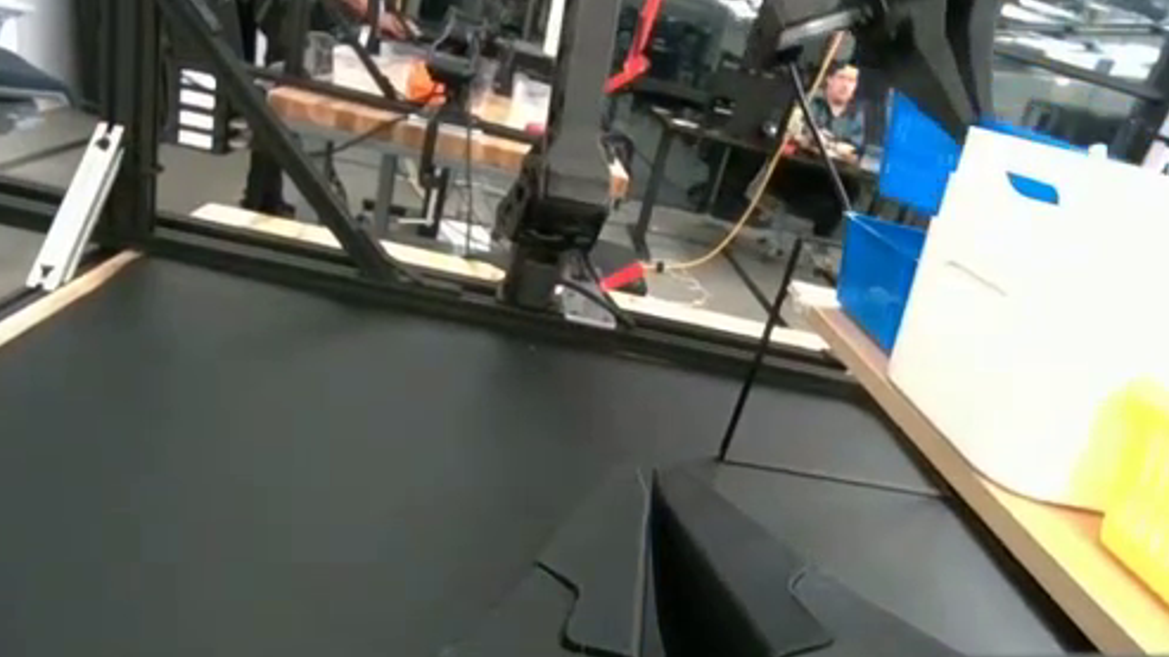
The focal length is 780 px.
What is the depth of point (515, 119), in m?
2.03
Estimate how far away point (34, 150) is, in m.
3.15
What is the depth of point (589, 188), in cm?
68.0
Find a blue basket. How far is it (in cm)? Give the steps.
Location: (883, 247)
Edge pixels: (864, 329), (889, 221)
Apparent size = √((889 - 864)² + (329 - 221)²) = 111 px
Physical size ≈ 7.0 cm
Distance = focal length × physical size / apparent size = 780 × 7.0 / 111 = 49.2 cm
